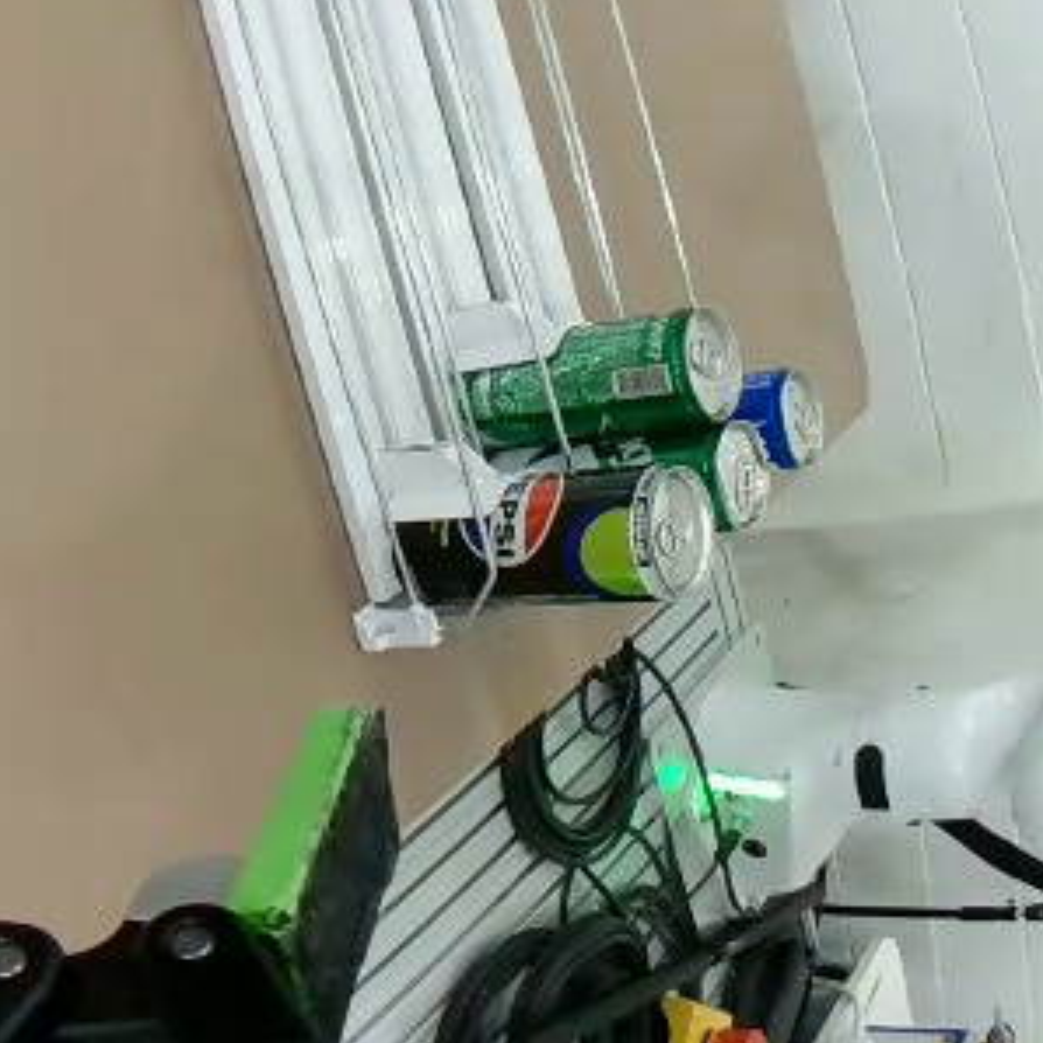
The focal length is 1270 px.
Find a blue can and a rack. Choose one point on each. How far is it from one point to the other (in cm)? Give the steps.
Blue can: pixel (778, 397), depth ≈ 61.3 cm
Rack: pixel (421, 264), depth ≈ 60.4 cm
Difference across the image ≈ 18.4 cm
Depth difference = 61.3 - 60.4 = 0.9 cm
Total distance = √(difference across the image² + depth difference²) = √(18.4² + 0.9²) = 18.4 cm
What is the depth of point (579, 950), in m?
0.833
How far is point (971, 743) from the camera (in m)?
0.927
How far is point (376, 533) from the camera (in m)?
0.550
